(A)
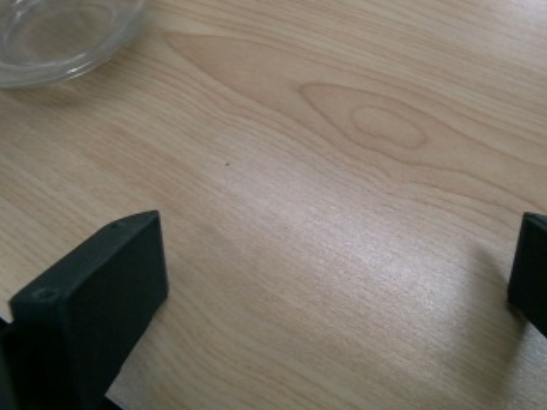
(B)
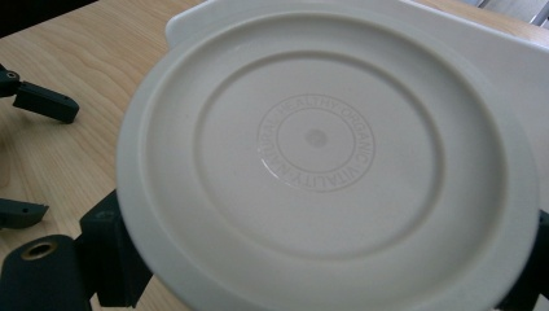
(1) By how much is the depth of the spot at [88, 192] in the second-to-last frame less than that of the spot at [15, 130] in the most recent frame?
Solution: 12.9 centimeters
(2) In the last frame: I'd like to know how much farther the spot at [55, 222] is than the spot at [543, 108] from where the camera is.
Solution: 3.0 centimeters
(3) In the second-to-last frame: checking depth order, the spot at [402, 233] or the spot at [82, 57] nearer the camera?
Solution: the spot at [402, 233]
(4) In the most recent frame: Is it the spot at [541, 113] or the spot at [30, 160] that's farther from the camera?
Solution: the spot at [30, 160]
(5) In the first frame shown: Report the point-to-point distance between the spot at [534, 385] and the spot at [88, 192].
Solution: 13.0 centimeters
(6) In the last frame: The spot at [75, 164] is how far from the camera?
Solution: 22.2 centimeters
